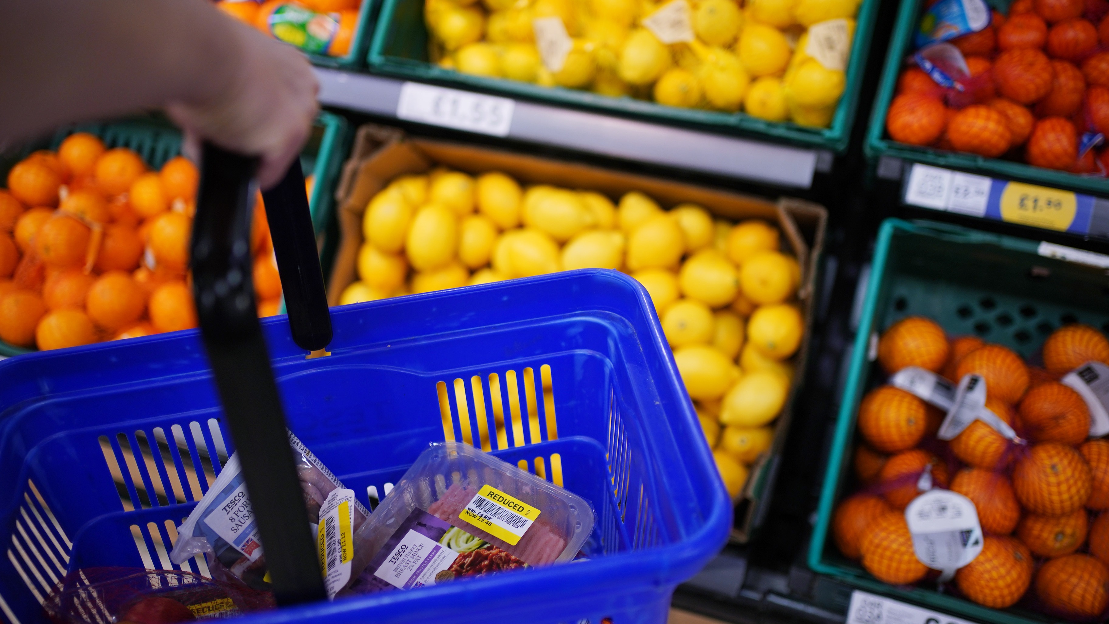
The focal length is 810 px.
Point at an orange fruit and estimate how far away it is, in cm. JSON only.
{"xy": [997, 573], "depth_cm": 73.2}
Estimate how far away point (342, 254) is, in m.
0.998
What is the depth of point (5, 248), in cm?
98.7
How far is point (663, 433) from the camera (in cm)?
45.0
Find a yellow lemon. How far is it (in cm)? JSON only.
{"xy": [705, 371], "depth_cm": 87.4}
